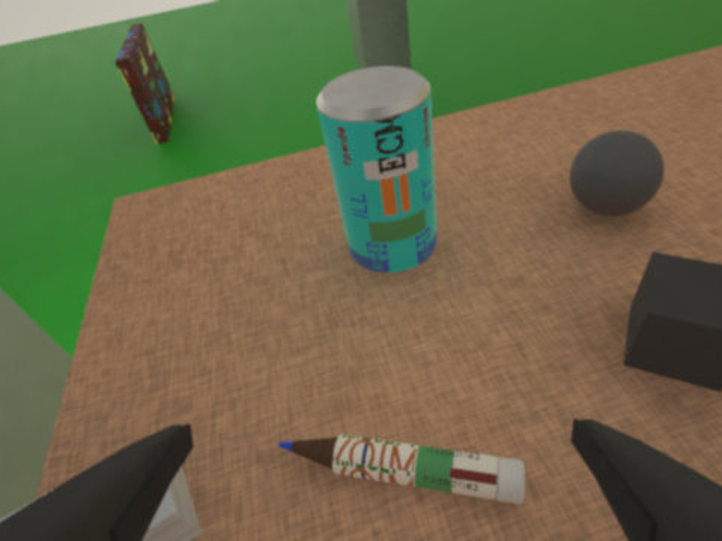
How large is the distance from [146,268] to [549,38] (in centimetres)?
251.2

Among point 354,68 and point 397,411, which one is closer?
point 397,411

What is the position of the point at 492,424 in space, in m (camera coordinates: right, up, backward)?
(0.068, -0.080, -0.229)

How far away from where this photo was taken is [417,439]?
230mm

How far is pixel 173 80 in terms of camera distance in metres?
2.58

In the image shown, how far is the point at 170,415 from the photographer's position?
264 millimetres

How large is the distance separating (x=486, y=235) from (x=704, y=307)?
0.493 feet

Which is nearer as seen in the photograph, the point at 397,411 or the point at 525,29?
the point at 397,411

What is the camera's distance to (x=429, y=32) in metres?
2.58

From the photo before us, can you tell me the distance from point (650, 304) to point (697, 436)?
6.6 cm

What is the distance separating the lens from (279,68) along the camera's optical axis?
2.49 metres

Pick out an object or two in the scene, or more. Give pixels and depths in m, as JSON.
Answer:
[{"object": "cube", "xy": [692, 320], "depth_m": 0.203}, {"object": "ball", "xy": [617, 173], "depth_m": 0.288}, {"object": "marker", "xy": [417, 466], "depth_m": 0.203}, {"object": "can", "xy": [382, 164], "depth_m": 0.254}]

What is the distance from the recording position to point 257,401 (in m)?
0.26

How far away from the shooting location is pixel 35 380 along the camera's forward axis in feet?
1.67

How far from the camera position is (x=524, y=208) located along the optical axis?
349mm

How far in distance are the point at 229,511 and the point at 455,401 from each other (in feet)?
0.41

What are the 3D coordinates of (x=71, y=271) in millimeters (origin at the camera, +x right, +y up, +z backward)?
(-897, -4, -1437)

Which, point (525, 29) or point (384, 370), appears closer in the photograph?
point (384, 370)
